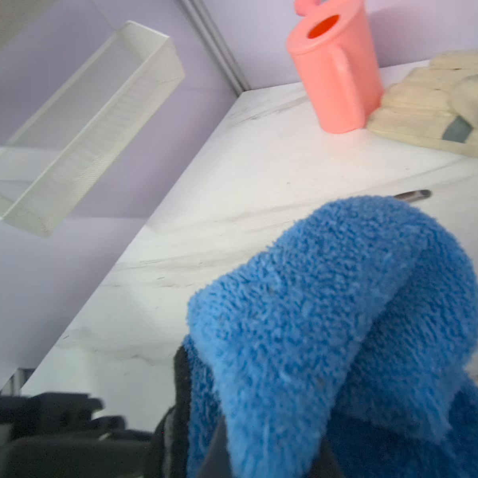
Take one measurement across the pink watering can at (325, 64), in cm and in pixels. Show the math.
Actual span ≈ 9.2 cm
Edge pixels: (297, 71), (375, 54)
Span in pixels = √((375 − 297)² + (71 − 54)²) = 80 px
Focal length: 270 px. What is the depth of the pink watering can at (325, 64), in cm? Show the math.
Depth = focal length × actual span ÷ span in pixels = 270 × 9.2 ÷ 80 = 31.1 cm
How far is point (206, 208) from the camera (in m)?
0.458
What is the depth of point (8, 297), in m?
0.472
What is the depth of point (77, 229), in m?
0.519
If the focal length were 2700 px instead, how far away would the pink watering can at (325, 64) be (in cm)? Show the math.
Depth = focal length × actual span ÷ span in pixels = 2700 × 9.2 ÷ 80 = 310.5 cm
